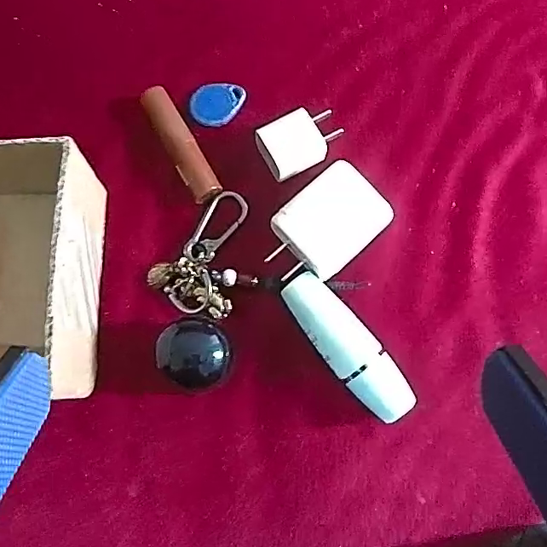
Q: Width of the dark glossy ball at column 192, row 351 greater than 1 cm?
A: yes
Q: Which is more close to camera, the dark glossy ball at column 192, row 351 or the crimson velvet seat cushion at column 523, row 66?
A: dark glossy ball
